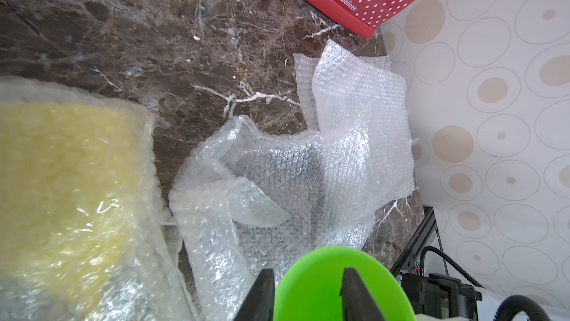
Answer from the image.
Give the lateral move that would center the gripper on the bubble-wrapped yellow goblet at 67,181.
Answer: About 12.9 centimetres to the left, I think.
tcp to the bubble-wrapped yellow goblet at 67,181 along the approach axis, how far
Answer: That'd be 3.6 centimetres.
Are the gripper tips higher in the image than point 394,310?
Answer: Yes.
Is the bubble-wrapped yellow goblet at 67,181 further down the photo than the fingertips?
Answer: No.
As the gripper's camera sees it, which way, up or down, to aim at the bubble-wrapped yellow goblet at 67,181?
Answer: Nudge it up.
